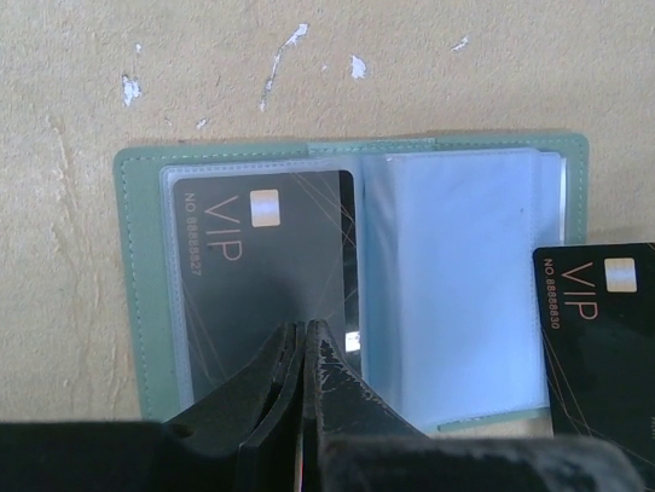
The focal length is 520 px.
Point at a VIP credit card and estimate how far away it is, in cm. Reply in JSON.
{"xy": [632, 297], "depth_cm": 15.8}
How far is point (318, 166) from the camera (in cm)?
15.8
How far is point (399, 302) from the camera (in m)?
0.169
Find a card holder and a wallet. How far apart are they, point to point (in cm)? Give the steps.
Card holder: at (149, 167), depth ≈ 15.5 cm
Wallet: at (372, 235), depth ≈ 16.4 cm
Difference across the image ≈ 7.1 cm
Depth difference = 16.4 − 15.5 = 0.9 cm
Total distance = √(difference across the image² + depth difference²) = √(7.1² + 0.9²) = 7.2 cm
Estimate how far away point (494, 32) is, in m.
0.176
